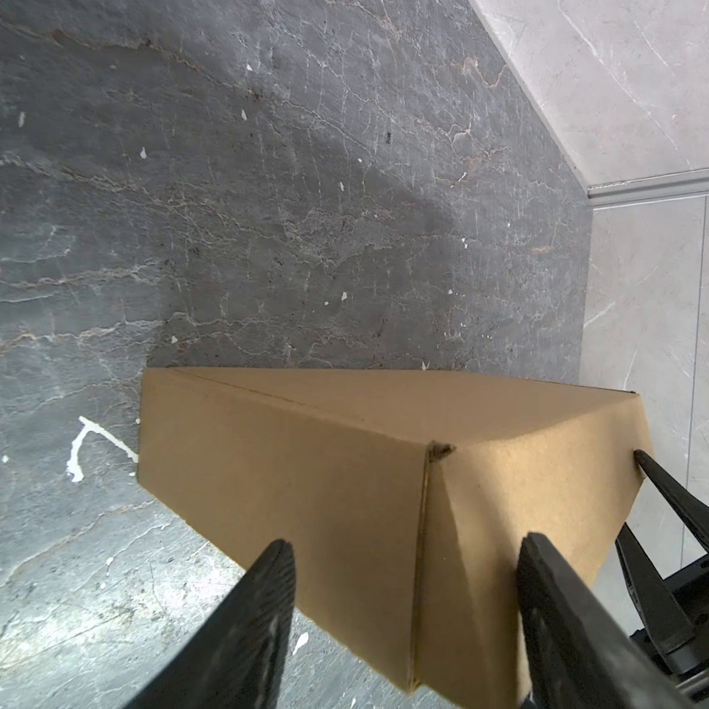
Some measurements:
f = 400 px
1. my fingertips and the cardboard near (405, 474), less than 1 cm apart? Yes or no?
No.
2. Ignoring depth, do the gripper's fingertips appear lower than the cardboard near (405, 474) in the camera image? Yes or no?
Yes.
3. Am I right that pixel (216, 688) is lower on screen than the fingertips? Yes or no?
Yes.
